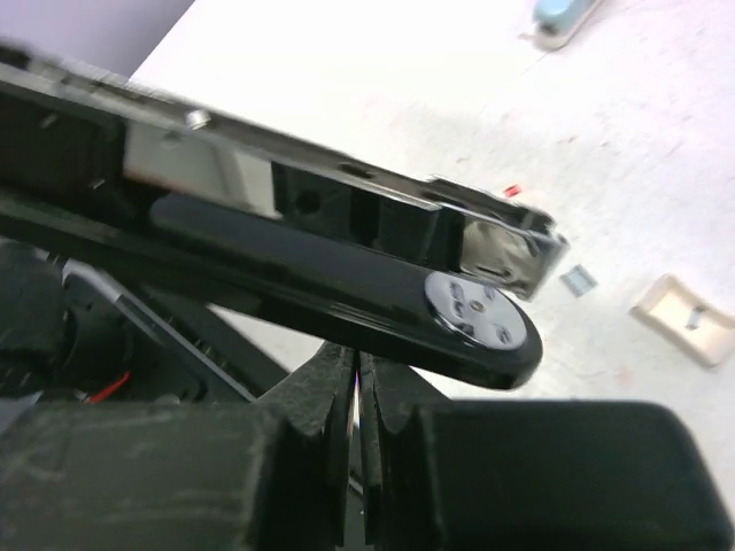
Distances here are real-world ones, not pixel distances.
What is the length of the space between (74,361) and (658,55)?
500 mm

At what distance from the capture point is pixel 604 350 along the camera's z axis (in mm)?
286

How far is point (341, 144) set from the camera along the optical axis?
15.91 inches

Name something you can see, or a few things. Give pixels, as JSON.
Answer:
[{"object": "round silvery anvil", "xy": [477, 312]}, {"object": "silvery metal channel", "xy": [201, 172]}]

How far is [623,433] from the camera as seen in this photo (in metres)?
0.03

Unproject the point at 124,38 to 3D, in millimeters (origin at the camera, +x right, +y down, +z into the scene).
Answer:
(-295, -289, 549)

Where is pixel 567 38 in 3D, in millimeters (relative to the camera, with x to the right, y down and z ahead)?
(167, -195, 370)

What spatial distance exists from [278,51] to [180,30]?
15.2 centimetres

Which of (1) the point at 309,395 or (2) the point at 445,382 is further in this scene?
(2) the point at 445,382

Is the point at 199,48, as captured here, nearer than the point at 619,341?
No

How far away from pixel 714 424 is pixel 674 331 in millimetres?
56

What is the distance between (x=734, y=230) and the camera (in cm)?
28.9

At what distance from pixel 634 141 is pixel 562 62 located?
9.4cm

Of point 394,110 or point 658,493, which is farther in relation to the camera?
point 394,110

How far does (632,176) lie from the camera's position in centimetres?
32.0

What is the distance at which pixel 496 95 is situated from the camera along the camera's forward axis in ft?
1.23

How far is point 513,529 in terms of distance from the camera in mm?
28

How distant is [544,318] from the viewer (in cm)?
30.3
